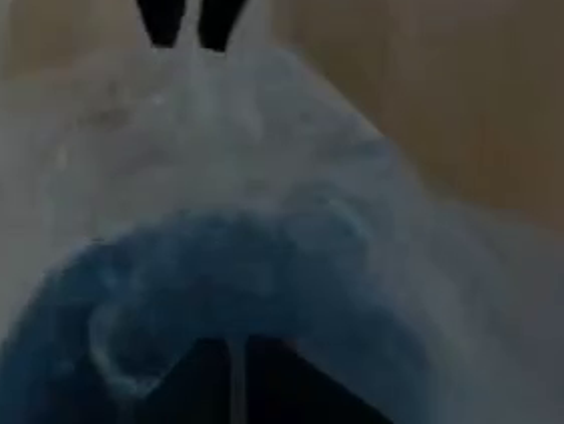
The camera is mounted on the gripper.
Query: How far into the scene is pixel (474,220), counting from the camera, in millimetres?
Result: Approx. 233 millimetres.
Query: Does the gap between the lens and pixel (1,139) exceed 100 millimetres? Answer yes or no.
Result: Yes.
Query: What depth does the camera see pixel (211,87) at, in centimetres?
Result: Approx. 21.4 centimetres.
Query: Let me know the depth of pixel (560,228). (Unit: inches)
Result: Approx. 9.5 inches.
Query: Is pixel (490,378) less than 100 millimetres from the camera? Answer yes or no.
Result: No.
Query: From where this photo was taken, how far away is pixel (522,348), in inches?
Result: Approx. 9.1 inches.
